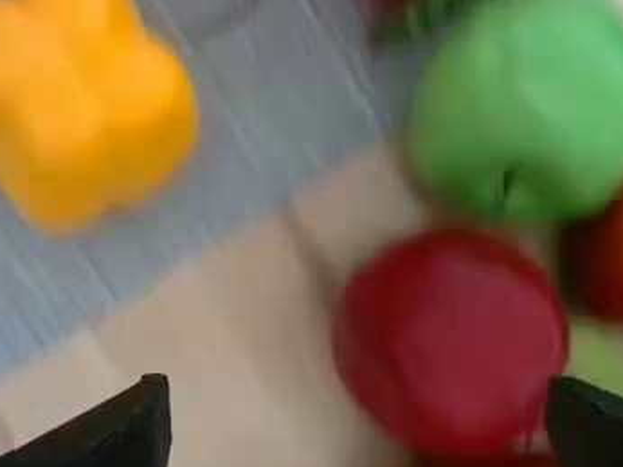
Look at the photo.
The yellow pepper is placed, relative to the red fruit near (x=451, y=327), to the left in this shot.
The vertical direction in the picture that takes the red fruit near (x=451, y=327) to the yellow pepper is up.
